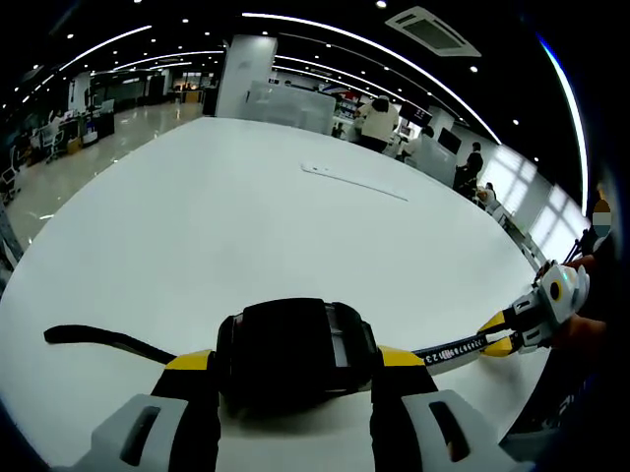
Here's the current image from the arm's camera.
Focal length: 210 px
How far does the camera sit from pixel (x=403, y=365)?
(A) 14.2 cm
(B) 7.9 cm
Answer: (B)
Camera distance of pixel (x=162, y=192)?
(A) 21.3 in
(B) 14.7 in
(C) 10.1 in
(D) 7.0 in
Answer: (C)
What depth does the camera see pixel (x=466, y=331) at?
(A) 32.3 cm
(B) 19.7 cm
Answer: (B)
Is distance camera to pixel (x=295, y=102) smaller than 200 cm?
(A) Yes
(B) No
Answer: (A)
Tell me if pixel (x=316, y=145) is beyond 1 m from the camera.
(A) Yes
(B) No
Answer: (B)
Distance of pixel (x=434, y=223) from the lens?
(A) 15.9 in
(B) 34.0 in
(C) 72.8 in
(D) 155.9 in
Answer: (A)
